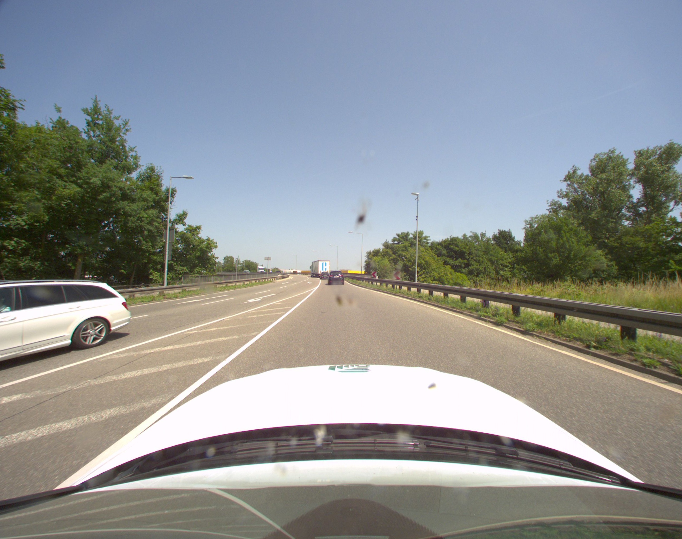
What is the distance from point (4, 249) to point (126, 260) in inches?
228

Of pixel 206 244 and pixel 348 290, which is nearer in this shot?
pixel 348 290

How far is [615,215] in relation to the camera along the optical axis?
134ft

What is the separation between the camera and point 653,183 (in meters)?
37.3

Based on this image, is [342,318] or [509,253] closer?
[342,318]

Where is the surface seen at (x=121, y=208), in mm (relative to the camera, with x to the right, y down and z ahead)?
(-12593, -3277, 14299)

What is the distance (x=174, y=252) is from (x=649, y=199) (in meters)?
66.9

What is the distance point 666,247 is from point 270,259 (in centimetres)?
4852

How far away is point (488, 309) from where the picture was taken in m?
8.19

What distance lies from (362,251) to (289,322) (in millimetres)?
40880

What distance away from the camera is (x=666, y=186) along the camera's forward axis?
3611cm

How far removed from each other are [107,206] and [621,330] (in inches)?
851

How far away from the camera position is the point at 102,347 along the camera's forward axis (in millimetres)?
5358

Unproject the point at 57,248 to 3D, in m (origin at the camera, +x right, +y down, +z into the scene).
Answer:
(-16.49, -1.10, 14.58)

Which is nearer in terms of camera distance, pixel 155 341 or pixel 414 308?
pixel 155 341

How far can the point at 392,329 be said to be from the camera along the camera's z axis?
649cm

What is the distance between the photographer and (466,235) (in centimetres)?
5989

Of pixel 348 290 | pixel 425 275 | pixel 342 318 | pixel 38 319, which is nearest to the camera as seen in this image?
pixel 38 319

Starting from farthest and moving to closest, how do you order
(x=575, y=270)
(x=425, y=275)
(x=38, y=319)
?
1. (x=575, y=270)
2. (x=425, y=275)
3. (x=38, y=319)

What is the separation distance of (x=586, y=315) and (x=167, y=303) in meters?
16.3

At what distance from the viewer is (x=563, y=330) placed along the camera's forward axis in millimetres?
5555

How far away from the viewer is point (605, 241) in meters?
44.9

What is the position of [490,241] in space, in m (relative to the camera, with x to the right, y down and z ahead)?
(26.93, -4.83, 47.45)
